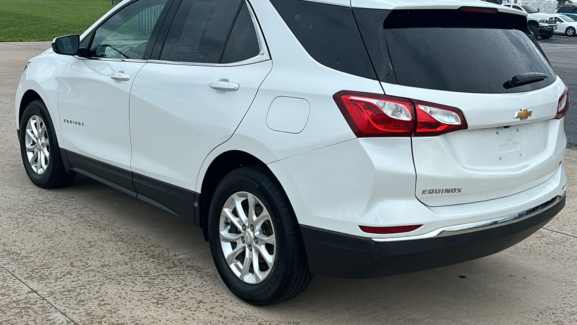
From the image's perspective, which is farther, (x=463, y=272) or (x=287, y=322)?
(x=463, y=272)

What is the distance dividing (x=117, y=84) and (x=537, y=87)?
106 inches

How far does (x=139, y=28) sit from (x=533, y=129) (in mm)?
2690

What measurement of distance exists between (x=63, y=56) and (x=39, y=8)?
46.5 metres

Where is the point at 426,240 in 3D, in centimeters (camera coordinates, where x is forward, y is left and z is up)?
(318, -64, -36)

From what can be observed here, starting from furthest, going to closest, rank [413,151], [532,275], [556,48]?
1. [556,48]
2. [532,275]
3. [413,151]

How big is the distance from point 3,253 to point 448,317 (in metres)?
2.82

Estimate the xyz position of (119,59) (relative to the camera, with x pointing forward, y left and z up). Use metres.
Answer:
(4.78, 1.18, 0.72)

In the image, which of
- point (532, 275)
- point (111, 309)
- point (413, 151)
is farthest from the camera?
point (532, 275)

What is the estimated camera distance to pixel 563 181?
13.3ft

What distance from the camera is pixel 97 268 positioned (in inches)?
168

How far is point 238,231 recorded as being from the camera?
3.85m

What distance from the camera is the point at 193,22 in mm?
4281

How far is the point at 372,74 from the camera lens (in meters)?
3.20

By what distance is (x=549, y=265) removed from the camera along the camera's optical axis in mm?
4577

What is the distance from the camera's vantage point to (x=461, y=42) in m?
3.44

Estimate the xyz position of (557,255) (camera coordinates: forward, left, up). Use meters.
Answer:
(4.75, -1.87, -0.64)

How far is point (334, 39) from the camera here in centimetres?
341

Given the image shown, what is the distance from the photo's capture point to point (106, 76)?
4792 millimetres

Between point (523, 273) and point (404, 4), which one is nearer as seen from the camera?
point (404, 4)

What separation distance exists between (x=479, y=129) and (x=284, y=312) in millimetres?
1443

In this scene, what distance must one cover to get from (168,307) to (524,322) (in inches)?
76.6

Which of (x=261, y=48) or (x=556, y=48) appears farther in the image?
(x=556, y=48)
